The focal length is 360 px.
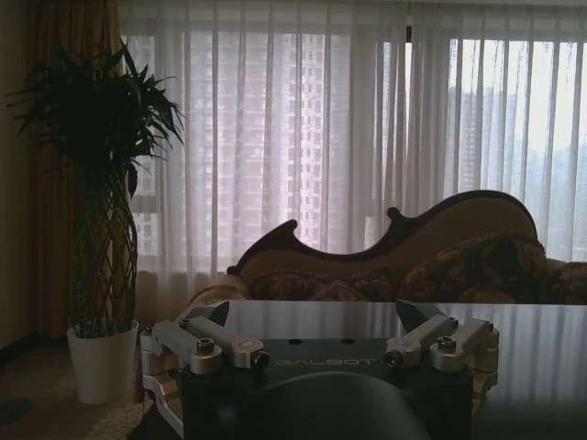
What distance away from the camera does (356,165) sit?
250.8 cm

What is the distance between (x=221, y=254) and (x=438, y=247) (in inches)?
55.75

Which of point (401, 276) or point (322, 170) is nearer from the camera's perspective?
point (401, 276)

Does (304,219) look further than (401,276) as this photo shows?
Yes

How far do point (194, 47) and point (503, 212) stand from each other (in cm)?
217.7

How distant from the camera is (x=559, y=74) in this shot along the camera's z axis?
251.1cm

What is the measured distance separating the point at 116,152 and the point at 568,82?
2963 mm

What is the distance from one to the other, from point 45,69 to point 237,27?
1.273 metres

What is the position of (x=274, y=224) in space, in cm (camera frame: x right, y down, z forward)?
(-13.5, -0.8, 249.6)

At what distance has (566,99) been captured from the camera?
8.275 ft

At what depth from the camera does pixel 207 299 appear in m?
1.518

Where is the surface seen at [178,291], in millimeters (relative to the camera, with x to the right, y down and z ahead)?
(-817, 471, 2548)

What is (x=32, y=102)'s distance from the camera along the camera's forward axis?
88.43 inches

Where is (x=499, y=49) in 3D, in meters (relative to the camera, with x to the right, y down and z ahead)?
(1.433, -1.233, 2.503)

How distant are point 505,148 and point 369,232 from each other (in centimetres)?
114.4

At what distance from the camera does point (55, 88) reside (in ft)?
5.264

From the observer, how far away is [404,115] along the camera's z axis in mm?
2504

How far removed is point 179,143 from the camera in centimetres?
244.5

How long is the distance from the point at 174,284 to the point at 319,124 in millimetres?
1508

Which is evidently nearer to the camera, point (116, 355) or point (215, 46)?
point (116, 355)

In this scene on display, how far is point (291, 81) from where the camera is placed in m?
2.456
